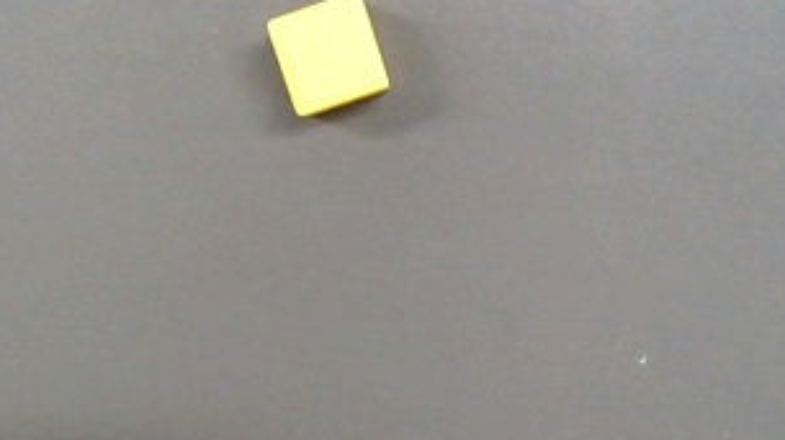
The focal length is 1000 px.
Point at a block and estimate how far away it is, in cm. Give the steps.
Position in the image: (325, 45)
Edge pixels: (312, 5), (345, 103)
Span in pixels = sqrt((345 - 312)^2 + (103 - 5)^2) = 103 px
True span: about 5.1 cm
Distance from the camera = focal length * true span / span in pixels = 1000 * 5.1 / 103 = 49.5 cm
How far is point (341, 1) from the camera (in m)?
0.499
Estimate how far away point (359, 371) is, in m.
0.591
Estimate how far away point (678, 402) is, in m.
0.587
